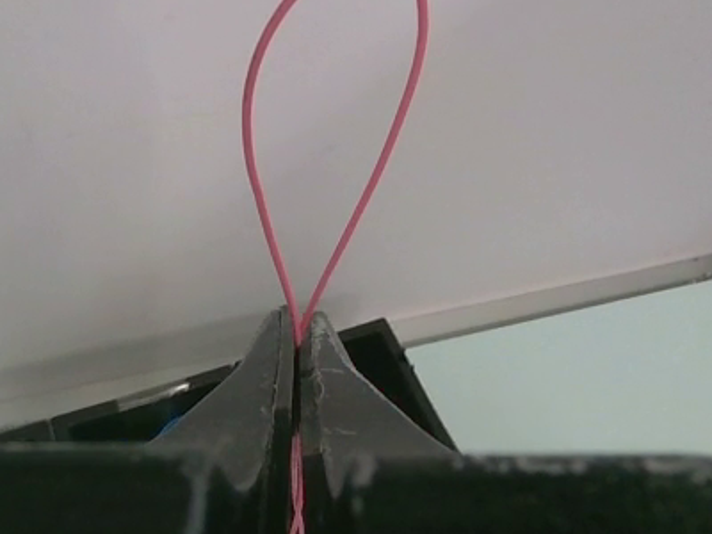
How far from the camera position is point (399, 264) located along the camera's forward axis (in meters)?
0.56

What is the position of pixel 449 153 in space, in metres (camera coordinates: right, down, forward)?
(0.060, -0.074, 0.457)

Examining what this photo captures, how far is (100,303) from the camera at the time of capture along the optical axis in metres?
0.45

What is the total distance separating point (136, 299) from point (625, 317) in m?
0.47

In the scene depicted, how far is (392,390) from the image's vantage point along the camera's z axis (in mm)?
516

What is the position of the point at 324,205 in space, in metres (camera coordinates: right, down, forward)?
(-0.021, -0.040, 0.453)

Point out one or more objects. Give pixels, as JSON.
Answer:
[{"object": "thin red cable", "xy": [335, 82]}]

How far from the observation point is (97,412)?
42.7 centimetres

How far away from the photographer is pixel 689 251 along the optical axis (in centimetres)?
77.4

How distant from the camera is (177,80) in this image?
32.3cm

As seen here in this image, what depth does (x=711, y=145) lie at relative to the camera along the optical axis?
0.59 metres

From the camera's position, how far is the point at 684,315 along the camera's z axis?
28.09 inches

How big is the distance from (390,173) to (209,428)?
0.38 meters

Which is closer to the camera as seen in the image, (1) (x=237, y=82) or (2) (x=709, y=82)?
(1) (x=237, y=82)

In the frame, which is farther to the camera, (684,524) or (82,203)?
(82,203)

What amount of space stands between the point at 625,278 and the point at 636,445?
7.82 inches

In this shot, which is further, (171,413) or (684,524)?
(171,413)
